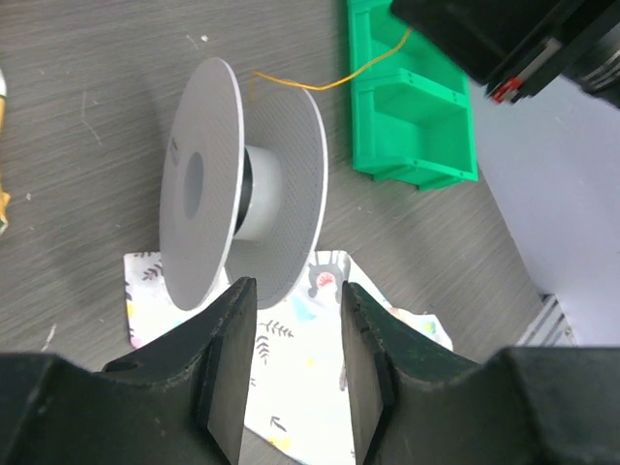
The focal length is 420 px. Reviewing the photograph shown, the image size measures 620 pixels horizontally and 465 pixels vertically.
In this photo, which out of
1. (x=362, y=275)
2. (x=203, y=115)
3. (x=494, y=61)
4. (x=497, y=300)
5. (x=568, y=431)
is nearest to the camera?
(x=568, y=431)

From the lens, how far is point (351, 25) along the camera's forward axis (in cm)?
58.1

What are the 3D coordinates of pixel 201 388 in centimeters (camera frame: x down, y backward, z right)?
(2.8, -7.4, -1.9)

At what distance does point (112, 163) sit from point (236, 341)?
35.3cm

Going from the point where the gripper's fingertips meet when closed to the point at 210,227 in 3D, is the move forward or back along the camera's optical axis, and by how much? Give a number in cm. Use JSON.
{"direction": "forward", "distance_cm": 12.7}

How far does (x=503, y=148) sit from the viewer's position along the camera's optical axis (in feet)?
2.405

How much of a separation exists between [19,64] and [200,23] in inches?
7.76

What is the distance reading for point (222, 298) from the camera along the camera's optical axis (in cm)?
11.6

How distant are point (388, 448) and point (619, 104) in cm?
28.2

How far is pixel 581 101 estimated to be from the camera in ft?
2.039

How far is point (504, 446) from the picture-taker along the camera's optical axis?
38mm

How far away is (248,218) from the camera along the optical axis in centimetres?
32.5

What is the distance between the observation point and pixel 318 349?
0.483 meters

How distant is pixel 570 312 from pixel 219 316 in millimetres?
856

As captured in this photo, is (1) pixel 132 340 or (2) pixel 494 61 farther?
(1) pixel 132 340

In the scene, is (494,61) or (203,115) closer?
(494,61)

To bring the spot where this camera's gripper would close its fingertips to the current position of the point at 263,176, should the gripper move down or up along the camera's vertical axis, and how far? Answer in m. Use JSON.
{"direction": "up", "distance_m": 0.062}

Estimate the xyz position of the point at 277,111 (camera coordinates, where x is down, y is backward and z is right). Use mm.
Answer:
(-99, -345, -27)

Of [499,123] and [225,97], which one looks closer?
[225,97]

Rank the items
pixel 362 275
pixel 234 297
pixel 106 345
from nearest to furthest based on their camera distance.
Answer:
pixel 234 297
pixel 106 345
pixel 362 275

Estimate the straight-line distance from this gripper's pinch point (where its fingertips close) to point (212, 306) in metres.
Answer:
0.046

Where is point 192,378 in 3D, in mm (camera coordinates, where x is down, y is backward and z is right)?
(24, -68, -19)

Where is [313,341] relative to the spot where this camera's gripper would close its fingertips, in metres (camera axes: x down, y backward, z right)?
(0.107, -0.333, 0.008)

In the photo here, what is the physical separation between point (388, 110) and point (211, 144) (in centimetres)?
39.4

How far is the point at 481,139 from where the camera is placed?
29.61 inches

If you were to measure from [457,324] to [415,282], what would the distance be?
0.342 feet

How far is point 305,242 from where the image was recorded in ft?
0.984
